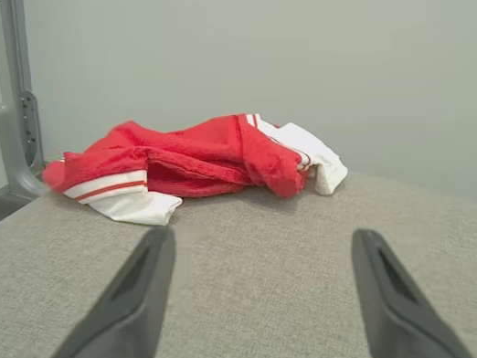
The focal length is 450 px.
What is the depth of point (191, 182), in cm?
38.2
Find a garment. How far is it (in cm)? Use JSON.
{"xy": [146, 167], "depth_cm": 35.2}
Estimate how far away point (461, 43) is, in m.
0.67
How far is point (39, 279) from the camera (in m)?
0.29
